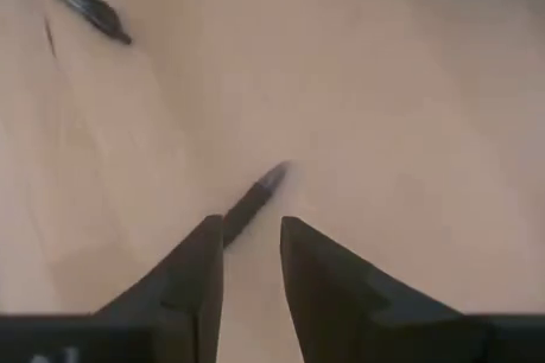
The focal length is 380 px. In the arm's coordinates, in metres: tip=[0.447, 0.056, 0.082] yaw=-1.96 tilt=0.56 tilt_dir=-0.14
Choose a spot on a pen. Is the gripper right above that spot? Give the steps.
Pen: at (252, 201)
Where the gripper would land: (269, 239)
Gap right in the image ≈ -0.008 m
Gap up in the image ≈ 0.019 m
Image right, in the arm's axes = (cos(yaw), sin(yaw)) = (cos(-1.96), sin(-1.96)) = (-0.379, -0.925)
Image up, in the arm's axes = (-sin(yaw), cos(yaw)) = (0.925, -0.379)
Move = gap right × image right + gap up × image up = -0.008 × (-0.379, -0.925) + 0.019 × (0.925, -0.379) = (0.021, 0.000) m
New position = tip + move = (0.447, 0.056) + (0.021, 0.000) = (0.468, 0.056) m
Distance to move = √(0.021² + 0.000²) = 0.021 m
Lined up (within 0.02 m)? 0.021 ≥ 0.02, so no
